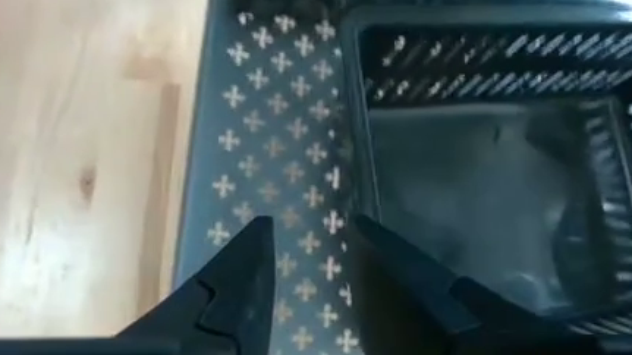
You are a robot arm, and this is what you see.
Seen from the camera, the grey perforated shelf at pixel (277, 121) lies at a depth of 18.4 cm.
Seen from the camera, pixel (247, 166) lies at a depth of 17.9 cm.
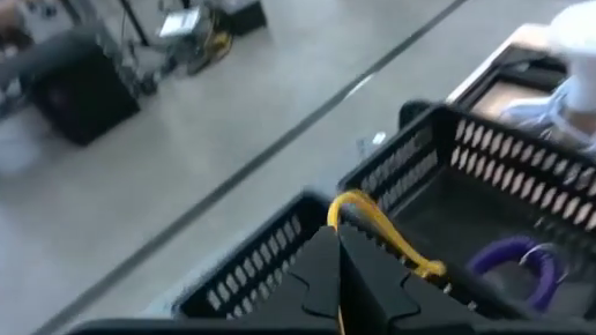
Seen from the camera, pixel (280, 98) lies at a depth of 222.1 cm.
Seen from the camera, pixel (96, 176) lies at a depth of 212.7 cm.
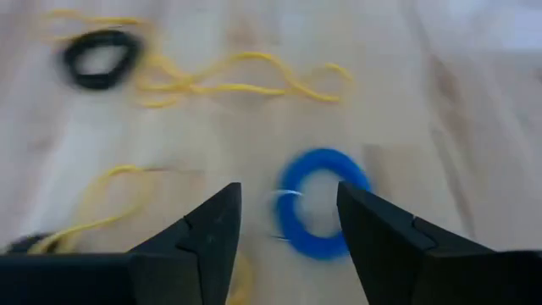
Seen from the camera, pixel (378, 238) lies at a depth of 7.6 cm.
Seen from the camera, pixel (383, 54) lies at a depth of 18.5 cm.
